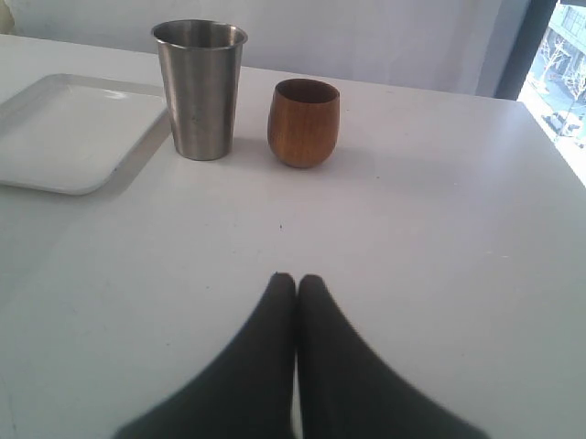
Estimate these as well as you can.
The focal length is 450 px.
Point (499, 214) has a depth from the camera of 45.4 cm.
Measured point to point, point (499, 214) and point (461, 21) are 37.7 cm apart.
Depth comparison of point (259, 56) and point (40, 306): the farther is point (259, 56).
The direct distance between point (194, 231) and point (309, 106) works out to 16.4 cm.
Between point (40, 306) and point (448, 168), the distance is 42.5 cm.
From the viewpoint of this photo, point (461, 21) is 69.3 cm away.
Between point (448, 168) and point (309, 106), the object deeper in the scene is point (448, 168).
